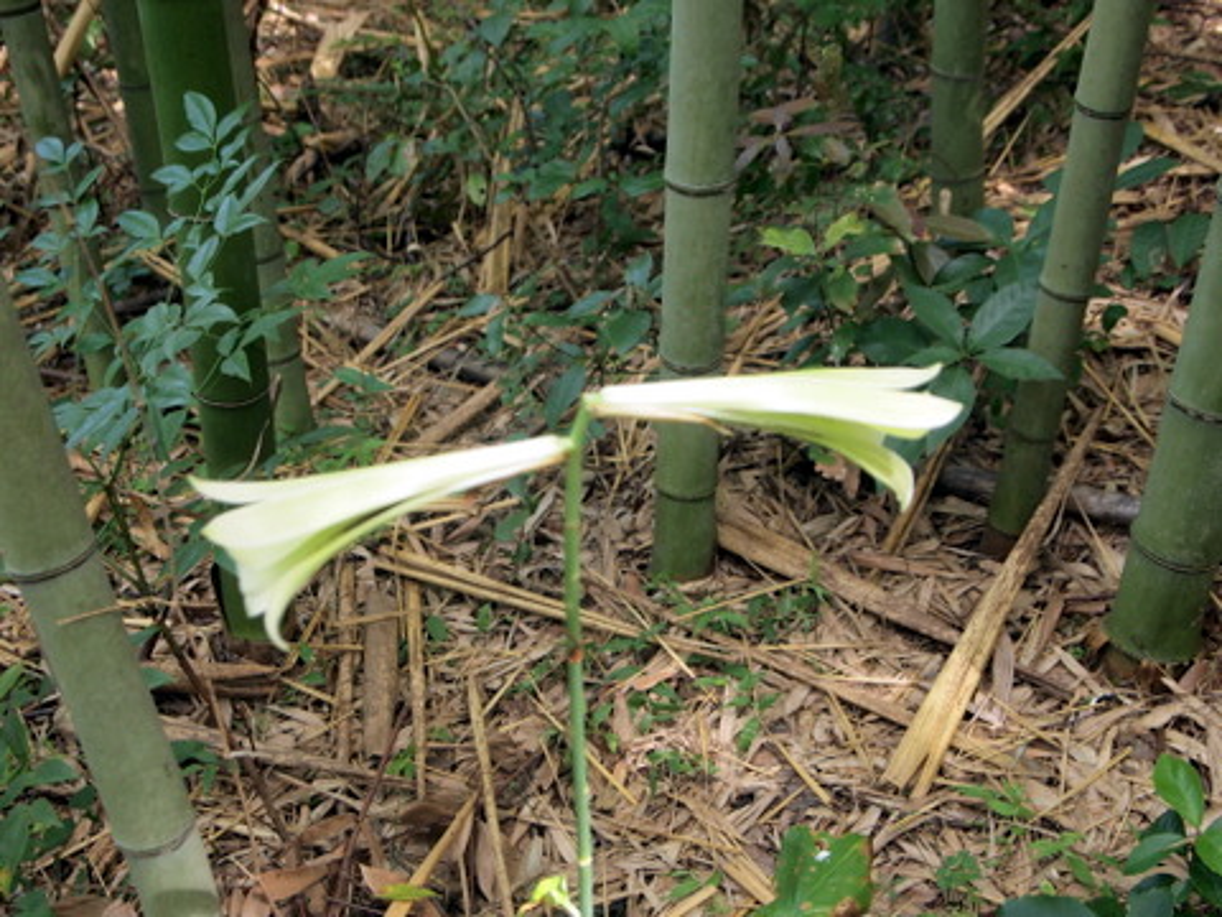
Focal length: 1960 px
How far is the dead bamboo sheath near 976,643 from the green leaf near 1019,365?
Around 0.30 m

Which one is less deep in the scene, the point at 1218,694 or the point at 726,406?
The point at 726,406

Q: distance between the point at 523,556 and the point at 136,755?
Around 0.71 m

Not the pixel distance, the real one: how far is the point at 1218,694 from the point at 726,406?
Around 1.04 m

